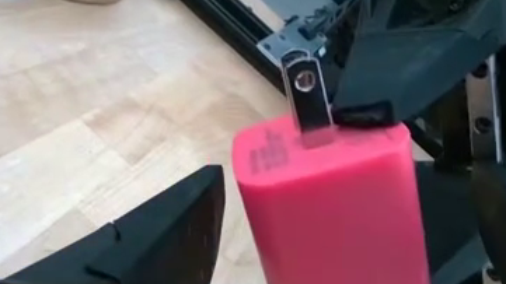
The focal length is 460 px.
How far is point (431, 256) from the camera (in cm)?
11.2
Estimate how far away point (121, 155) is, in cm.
29.8
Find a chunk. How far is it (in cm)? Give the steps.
Pixel: (335, 228)
Endpoints: (256, 238), (420, 216)
Size in the image = sqrt((420 - 256)^2 + (238 - 216)^2) = 165 px
Actual size ≈ 3.1 cm
Depth = focal length * actual size / size in the image = 460 * 3.1 / 165 = 8.6 cm
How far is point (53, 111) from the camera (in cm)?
28.7
